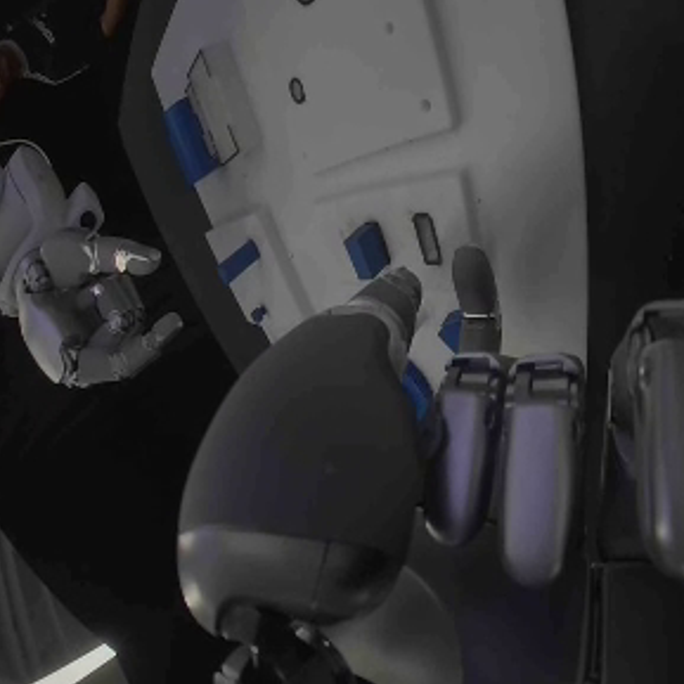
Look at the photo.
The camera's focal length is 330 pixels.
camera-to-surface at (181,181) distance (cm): 40.2
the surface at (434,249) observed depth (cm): 15.6
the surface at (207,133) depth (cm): 25.1
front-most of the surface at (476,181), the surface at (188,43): surface at (476,181)
